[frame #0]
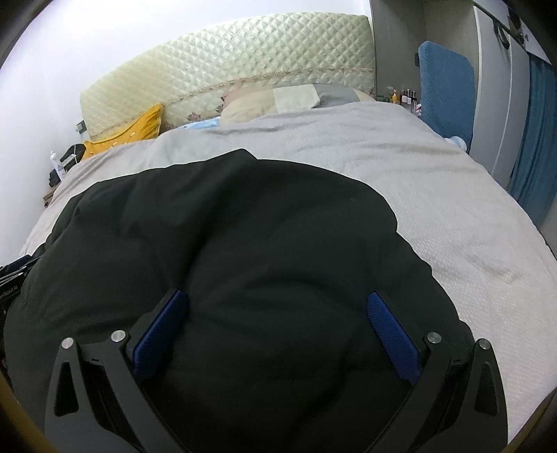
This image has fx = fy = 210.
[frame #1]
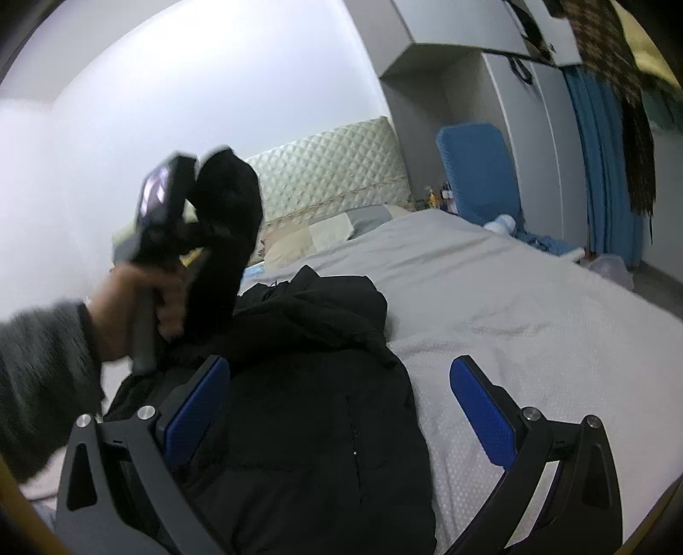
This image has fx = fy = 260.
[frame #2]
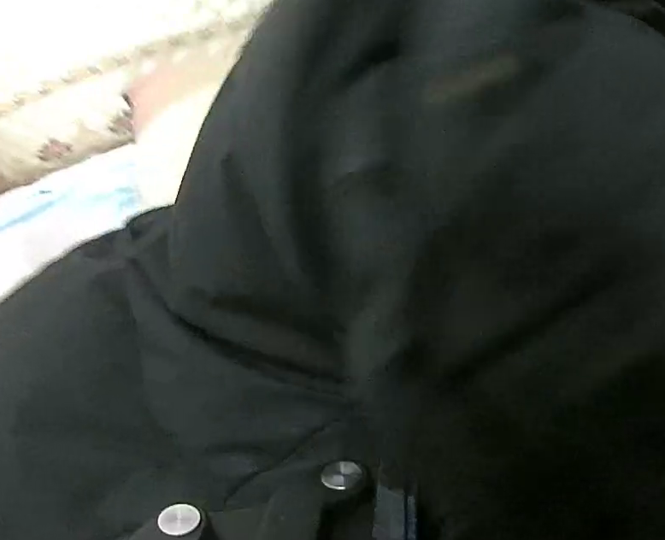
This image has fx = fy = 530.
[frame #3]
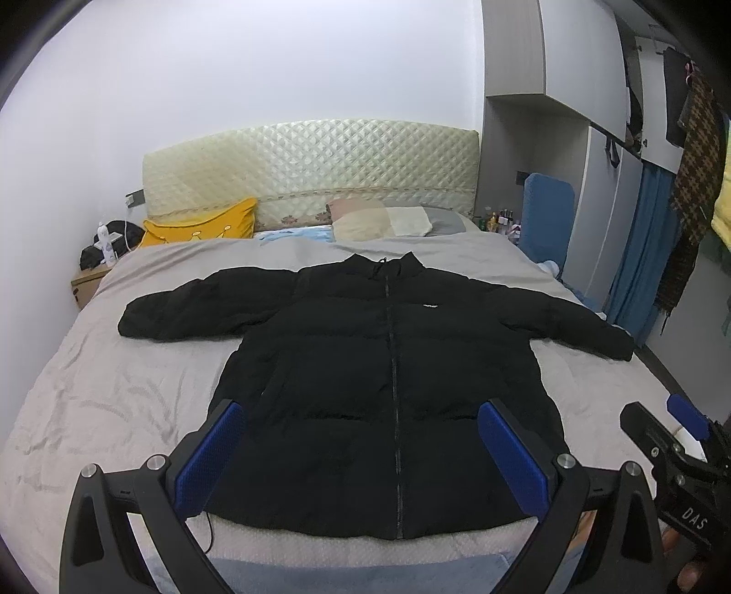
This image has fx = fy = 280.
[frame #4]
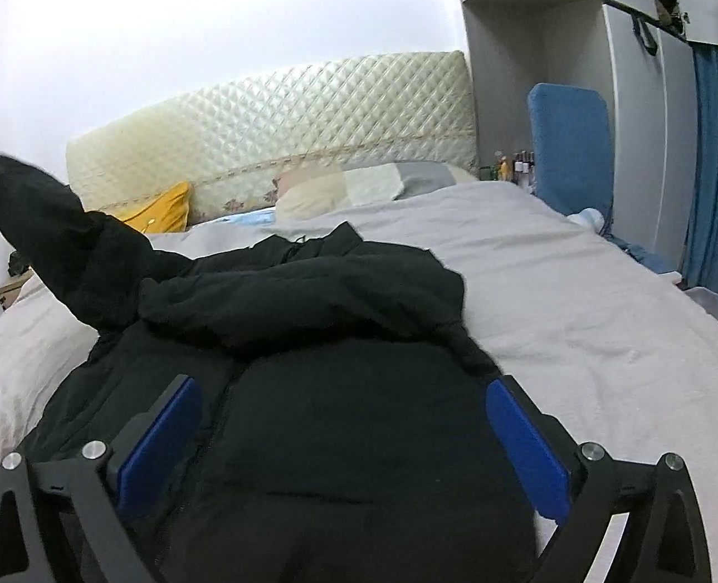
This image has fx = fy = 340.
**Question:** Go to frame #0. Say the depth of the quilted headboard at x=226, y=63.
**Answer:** 30 in, roughly.

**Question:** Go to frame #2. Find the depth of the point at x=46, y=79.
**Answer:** Approximately 33 in.

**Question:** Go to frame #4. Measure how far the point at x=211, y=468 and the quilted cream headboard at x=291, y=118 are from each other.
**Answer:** Best guess: 44 in.

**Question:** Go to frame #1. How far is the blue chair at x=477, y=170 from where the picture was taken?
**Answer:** Somewhere near 33 in.

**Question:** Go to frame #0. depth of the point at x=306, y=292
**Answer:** 4 in, roughly.

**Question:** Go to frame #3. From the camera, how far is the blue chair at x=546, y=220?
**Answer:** That's 39 in.

